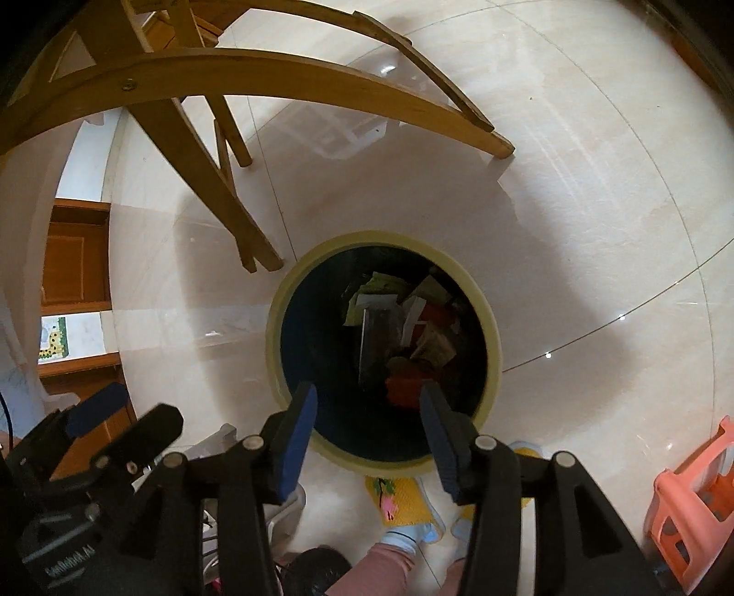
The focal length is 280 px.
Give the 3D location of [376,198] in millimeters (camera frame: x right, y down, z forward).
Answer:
(16, -221, 495)

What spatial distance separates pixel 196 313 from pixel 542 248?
899 mm

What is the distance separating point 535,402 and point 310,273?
16.17 inches

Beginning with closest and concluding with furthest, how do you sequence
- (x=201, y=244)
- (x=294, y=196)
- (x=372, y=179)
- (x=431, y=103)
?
1. (x=431, y=103)
2. (x=372, y=179)
3. (x=294, y=196)
4. (x=201, y=244)

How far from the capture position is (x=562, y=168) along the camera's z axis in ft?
1.153

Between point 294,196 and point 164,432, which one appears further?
point 294,196

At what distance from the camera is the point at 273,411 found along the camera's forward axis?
642mm

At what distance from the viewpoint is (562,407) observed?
1.247ft

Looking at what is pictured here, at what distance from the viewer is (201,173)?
0.218 metres

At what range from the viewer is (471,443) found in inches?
3.09

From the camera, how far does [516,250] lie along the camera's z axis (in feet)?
1.323

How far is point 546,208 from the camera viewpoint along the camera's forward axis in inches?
14.76

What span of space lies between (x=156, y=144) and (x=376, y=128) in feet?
1.486

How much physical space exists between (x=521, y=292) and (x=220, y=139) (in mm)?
669

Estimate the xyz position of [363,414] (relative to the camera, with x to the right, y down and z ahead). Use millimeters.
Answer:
(-7, 130, 358)

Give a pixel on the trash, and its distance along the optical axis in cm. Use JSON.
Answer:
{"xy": [408, 331], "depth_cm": 38.3}

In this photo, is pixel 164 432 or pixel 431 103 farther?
pixel 431 103

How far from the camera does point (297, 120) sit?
1.838 ft
